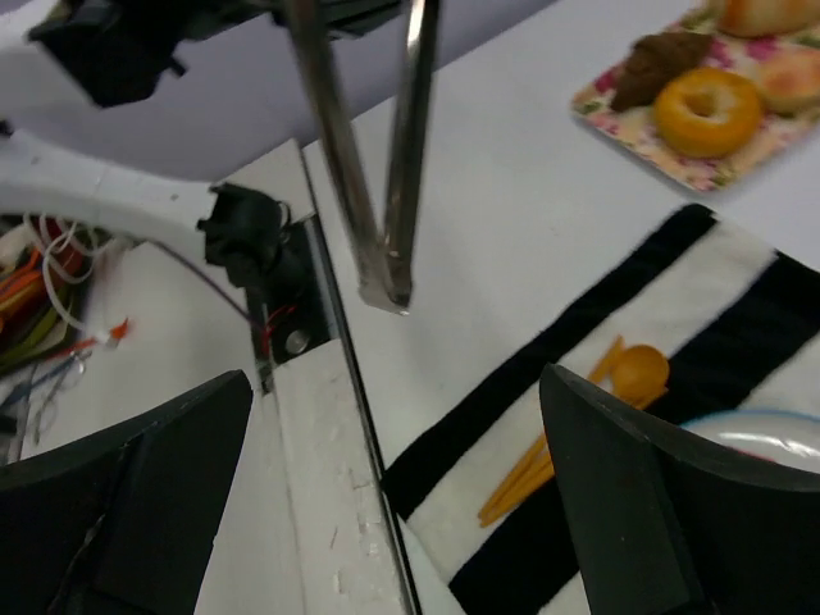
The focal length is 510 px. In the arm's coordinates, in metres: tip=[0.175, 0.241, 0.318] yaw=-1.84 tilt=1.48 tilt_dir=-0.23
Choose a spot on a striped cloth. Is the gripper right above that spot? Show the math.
Striped cloth: at (724, 304)
Where the gripper would land: (542, 541)
Offset right in the picture ≈ 0.171 m
Offset up in the picture ≈ 0.165 m
Picture right, in the arm's axes = (cos(yaw), sin(yaw)) = (cos(-1.84), sin(-1.84)) = (-0.266, -0.964)
Picture up, in the arm's axes = (-sin(yaw), cos(yaw)) = (0.964, -0.266)
Move = offset right × picture right + offset up × picture up = 0.171 × (-0.266, -0.964) + 0.165 × (0.964, -0.266) = (0.114, -0.209) m
New position = tip + move = (0.175, 0.241) + (0.114, -0.209) = (0.289, 0.032) m
Length of the move = √(0.114² + (-0.209)²) = 0.238 m
Lined up (within 0.02 m)? 0.238 ≥ 0.02, so no
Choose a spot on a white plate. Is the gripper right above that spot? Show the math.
White plate: at (782, 436)
Where the gripper would land: (542, 541)
Offset right in the picture ≈ 0.172 m
Offset up in the picture ≈ 0.053 m
Picture right, in the arm's axes = (cos(yaw), sin(yaw)) = (cos(-1.84), sin(-1.84)) = (-0.266, -0.964)
Picture up, in the arm's axes = (-sin(yaw), cos(yaw)) = (0.964, -0.266)
Move = offset right × picture right + offset up × picture up = 0.172 × (-0.266, -0.964) + 0.053 × (0.964, -0.266) = (0.005, -0.180) m
New position = tip + move = (0.175, 0.241) + (0.005, -0.180) = (0.180, 0.061) m
Length of the move = √(0.005² + (-0.180)²) = 0.180 m
Lined up (within 0.02 m)? 0.180 ≥ 0.02, so no
